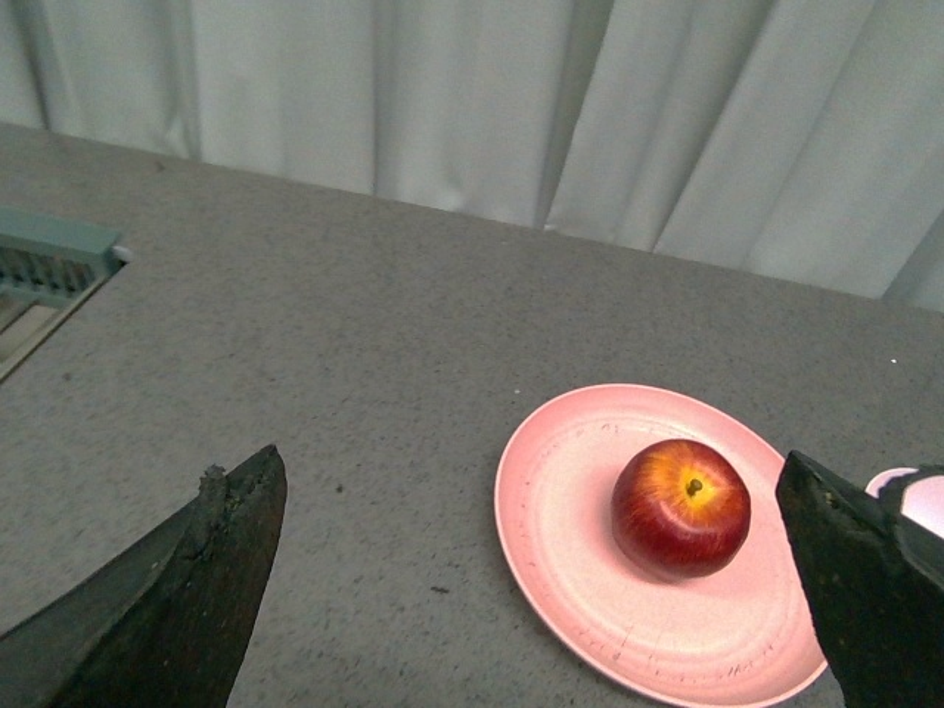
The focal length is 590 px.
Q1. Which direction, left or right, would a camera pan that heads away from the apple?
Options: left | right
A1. left

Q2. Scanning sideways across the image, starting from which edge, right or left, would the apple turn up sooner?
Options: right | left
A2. right

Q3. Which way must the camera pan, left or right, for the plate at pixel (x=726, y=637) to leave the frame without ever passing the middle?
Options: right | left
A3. left

